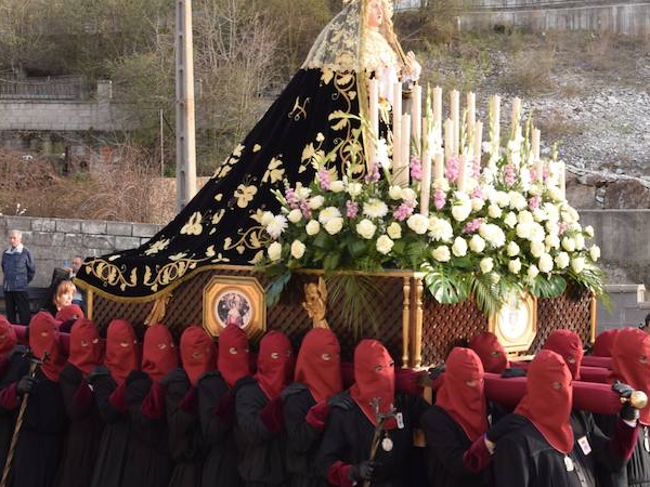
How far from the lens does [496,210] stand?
6.99 metres

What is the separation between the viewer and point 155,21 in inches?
1237

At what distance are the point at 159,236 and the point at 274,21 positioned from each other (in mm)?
22154

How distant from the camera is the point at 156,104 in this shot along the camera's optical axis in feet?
95.3

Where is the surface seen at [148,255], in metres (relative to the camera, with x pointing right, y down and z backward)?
(-1.10, 0.08, -7.95)

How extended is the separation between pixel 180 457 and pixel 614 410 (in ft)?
8.61

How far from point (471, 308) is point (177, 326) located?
6.09 ft

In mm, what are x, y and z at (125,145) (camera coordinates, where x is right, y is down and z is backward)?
(-4578, -2243, -29110)

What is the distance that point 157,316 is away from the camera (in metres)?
7.78

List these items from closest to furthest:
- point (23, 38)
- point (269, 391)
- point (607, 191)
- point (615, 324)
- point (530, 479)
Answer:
1. point (530, 479)
2. point (269, 391)
3. point (615, 324)
4. point (607, 191)
5. point (23, 38)

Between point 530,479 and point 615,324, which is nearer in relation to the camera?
point 530,479

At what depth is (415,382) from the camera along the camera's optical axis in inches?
254

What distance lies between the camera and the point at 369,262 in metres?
6.70

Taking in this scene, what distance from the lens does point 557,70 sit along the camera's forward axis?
37.9 metres

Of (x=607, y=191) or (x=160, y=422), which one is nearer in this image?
(x=160, y=422)

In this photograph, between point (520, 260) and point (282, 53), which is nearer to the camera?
point (520, 260)

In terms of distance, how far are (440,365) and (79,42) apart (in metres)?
28.7

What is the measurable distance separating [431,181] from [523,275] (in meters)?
0.77

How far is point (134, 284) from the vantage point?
789 cm

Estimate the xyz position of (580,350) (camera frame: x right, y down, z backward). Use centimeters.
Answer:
(137, 57, -675)

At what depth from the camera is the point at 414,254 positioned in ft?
21.9

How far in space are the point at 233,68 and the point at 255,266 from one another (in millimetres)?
20613

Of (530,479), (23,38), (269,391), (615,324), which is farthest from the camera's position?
(23,38)
